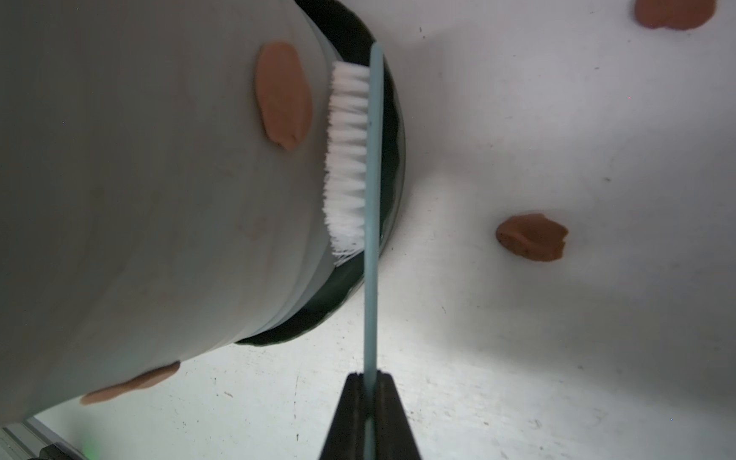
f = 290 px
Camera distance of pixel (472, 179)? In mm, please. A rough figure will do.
~153 mm
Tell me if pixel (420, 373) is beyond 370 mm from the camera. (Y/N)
N
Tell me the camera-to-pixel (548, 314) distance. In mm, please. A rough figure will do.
~136 mm
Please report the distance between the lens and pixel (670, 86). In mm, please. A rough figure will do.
~122 mm
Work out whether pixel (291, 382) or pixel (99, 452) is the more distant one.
Pixel (99, 452)
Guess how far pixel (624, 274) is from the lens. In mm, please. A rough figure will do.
~125 mm
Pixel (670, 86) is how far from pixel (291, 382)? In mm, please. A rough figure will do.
~249 mm
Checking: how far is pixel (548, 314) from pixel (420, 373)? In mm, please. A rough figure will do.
~70 mm
